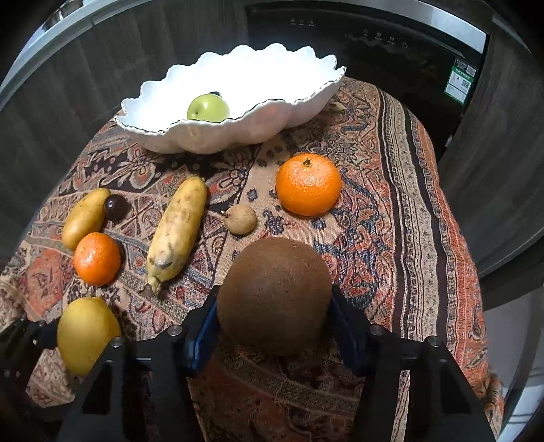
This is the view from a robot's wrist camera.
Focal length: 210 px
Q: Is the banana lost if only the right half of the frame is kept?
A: Yes
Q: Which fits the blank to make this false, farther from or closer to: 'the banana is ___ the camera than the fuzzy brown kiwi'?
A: Closer to
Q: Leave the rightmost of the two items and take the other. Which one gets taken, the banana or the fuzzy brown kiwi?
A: The banana
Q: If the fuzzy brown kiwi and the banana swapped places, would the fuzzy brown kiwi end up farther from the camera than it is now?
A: Yes
